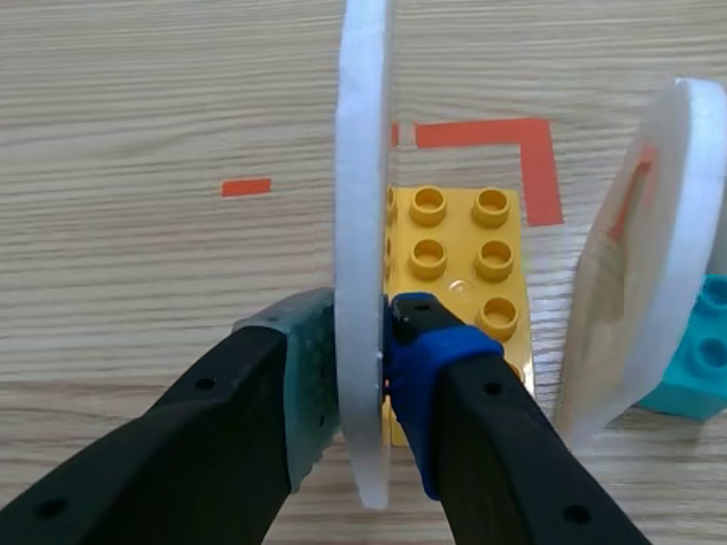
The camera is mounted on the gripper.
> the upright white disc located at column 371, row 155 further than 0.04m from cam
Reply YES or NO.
YES
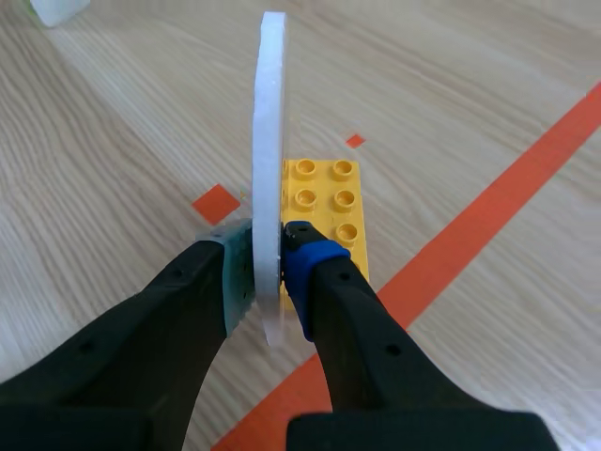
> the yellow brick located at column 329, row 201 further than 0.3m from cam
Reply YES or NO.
NO
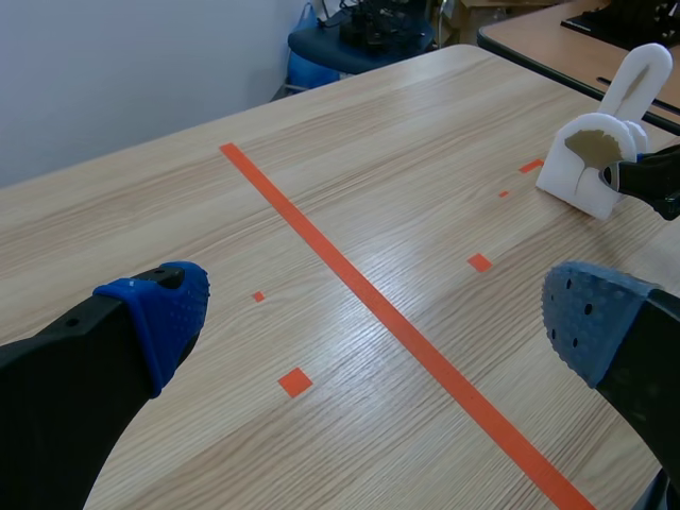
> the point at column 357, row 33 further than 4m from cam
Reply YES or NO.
NO
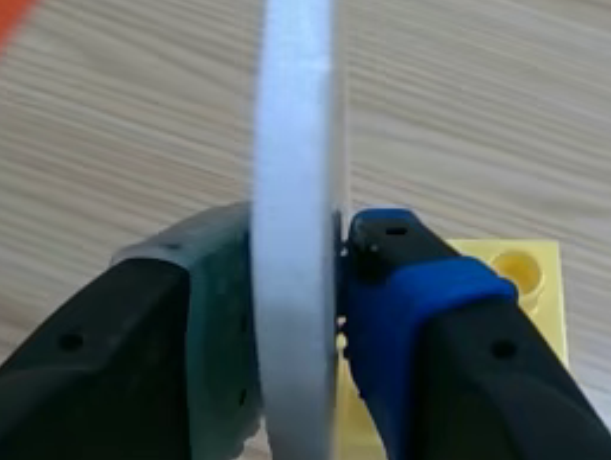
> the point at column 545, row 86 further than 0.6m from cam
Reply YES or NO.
NO
